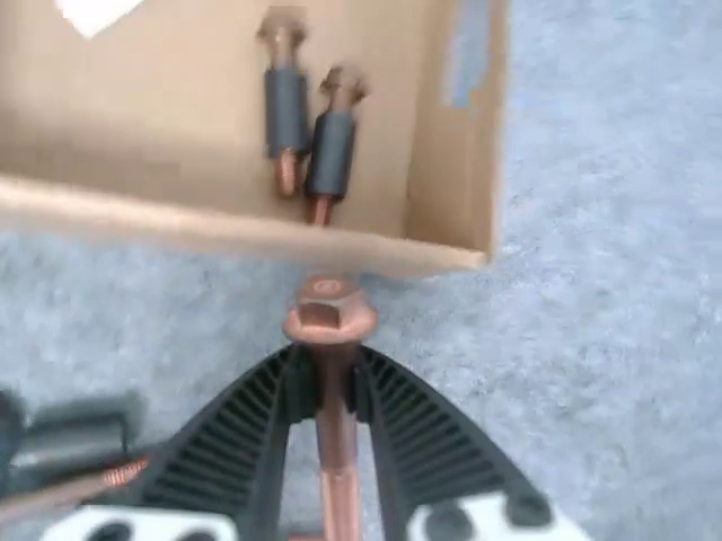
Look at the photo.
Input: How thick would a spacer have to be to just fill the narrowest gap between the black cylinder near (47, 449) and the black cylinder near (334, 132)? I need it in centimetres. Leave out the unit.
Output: 11
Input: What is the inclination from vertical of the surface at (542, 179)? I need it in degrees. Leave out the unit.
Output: 90
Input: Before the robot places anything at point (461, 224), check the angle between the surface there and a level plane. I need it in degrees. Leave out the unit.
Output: 86
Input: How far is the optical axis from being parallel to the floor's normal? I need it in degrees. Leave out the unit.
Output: 21
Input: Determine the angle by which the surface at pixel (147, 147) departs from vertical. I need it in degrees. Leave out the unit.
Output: 89
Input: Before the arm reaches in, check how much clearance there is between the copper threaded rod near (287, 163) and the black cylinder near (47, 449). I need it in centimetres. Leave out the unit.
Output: 11
